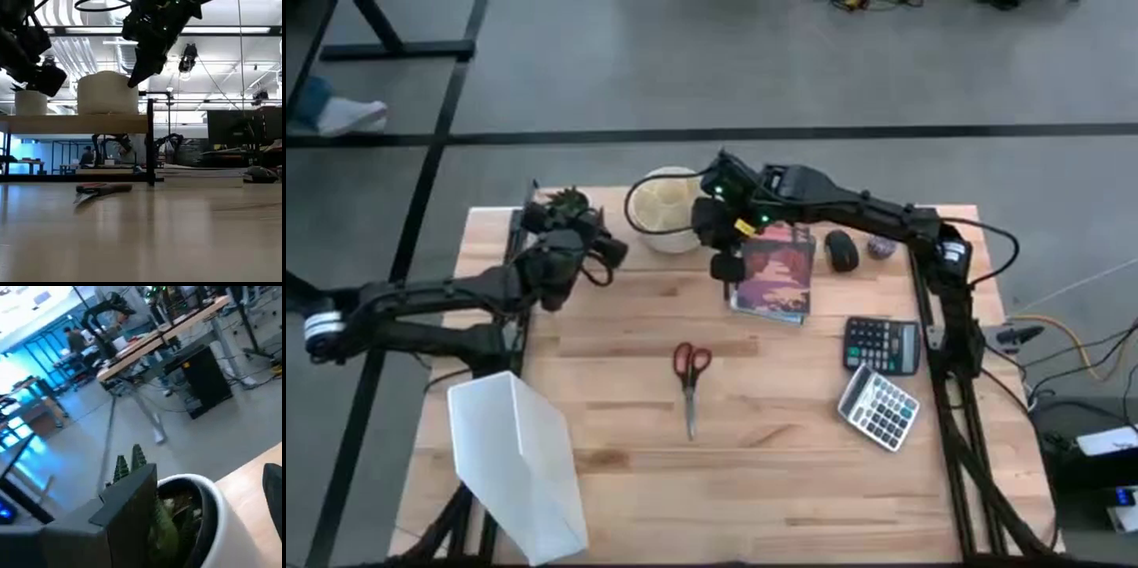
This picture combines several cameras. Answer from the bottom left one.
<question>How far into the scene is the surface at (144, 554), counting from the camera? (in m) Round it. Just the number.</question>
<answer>0.09</answer>
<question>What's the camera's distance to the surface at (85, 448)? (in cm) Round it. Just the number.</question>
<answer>352</answer>
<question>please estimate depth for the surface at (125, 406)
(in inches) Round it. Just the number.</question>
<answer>159</answer>
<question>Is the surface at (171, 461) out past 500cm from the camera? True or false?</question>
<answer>False.</answer>
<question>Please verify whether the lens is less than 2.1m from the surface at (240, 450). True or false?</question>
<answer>True.</answer>
